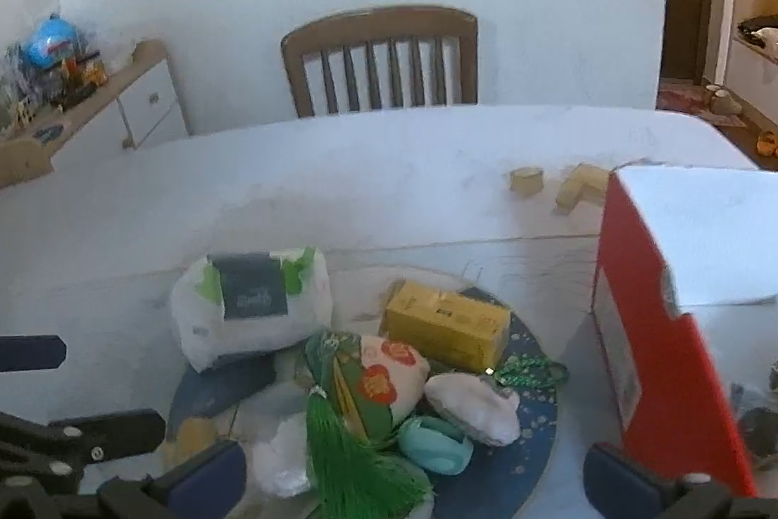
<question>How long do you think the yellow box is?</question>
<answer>7.6 cm.</answer>
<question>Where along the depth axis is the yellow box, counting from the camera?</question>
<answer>30.3 cm.</answer>
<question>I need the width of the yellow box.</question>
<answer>4.3 cm.</answer>
